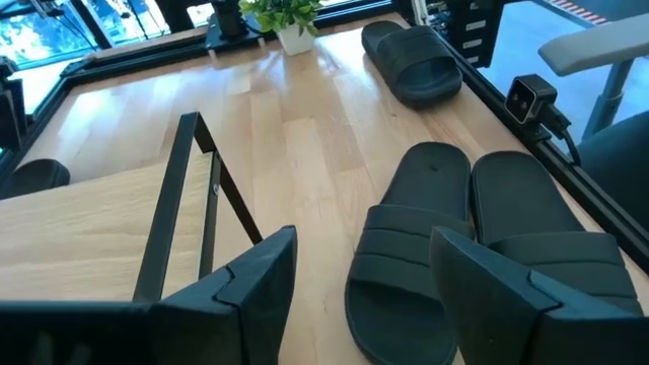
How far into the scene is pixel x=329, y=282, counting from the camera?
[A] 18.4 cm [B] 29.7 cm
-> B
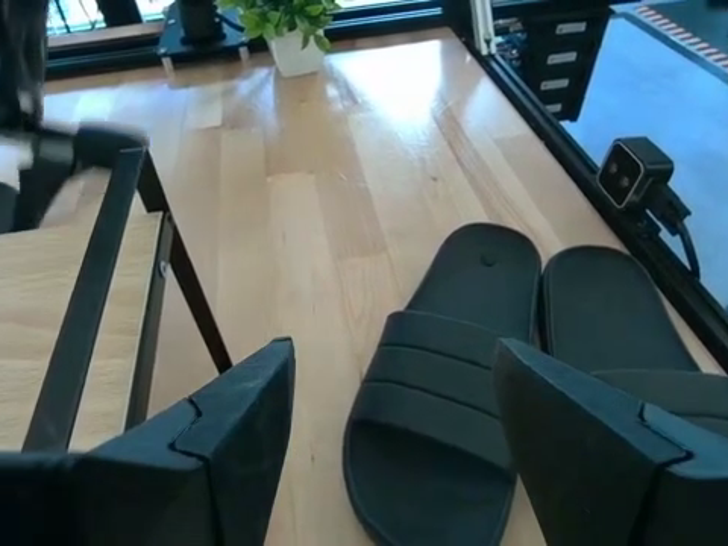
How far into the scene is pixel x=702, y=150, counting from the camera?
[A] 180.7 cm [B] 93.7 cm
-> A
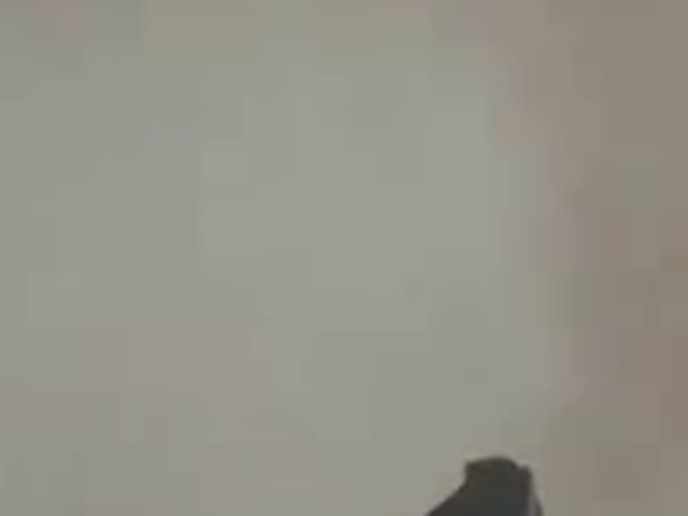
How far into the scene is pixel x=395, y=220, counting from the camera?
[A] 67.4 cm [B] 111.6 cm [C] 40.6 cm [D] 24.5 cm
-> D
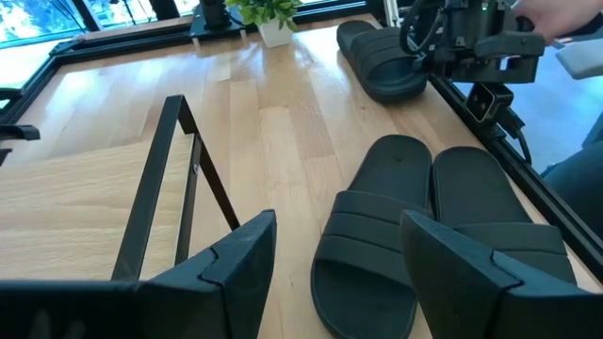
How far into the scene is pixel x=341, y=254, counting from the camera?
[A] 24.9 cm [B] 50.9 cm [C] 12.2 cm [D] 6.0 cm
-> A
